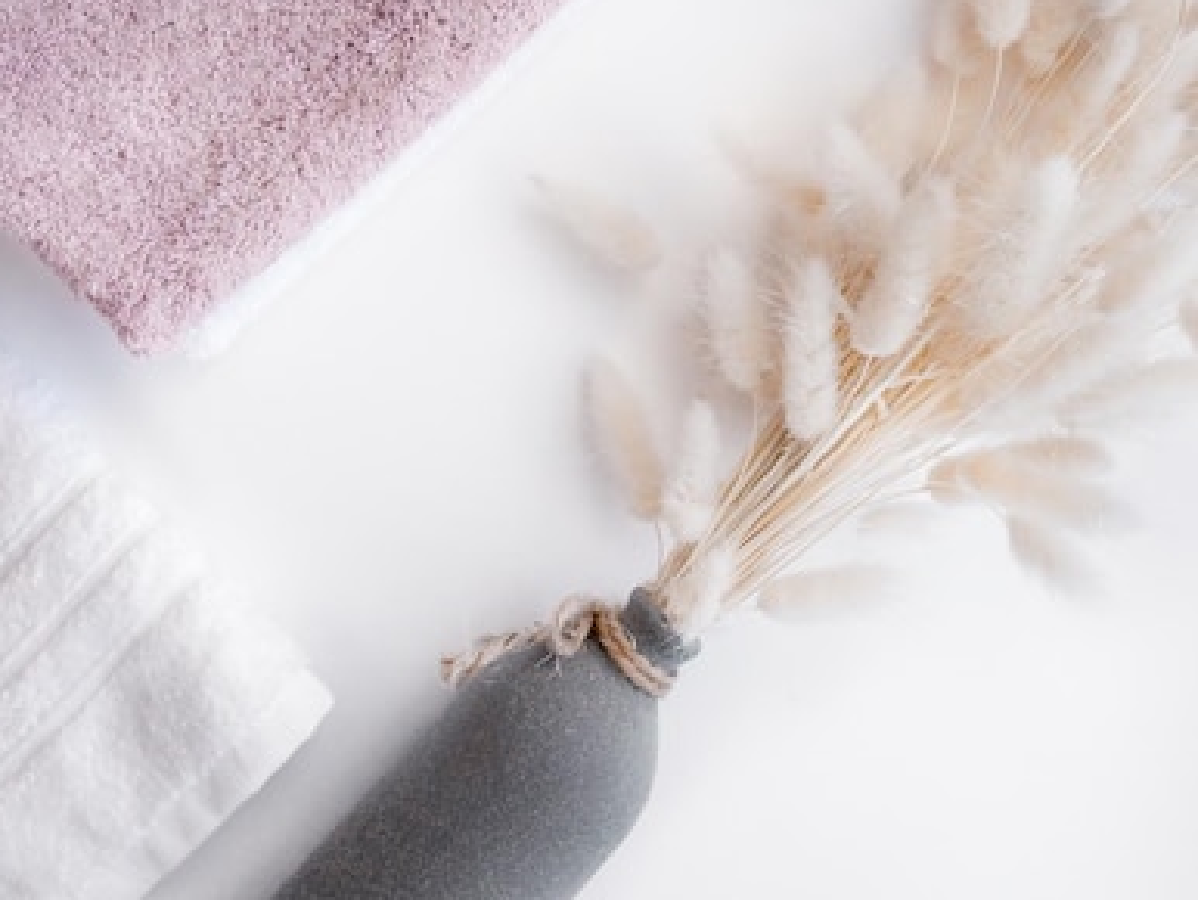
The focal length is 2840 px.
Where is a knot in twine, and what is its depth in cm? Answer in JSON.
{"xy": [566, 643], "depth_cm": 80.2}
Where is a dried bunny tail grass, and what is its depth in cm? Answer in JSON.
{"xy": [1019, 246], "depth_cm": 76.2}
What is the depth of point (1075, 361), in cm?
77.1
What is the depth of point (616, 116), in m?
0.851
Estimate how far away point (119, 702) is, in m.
0.802
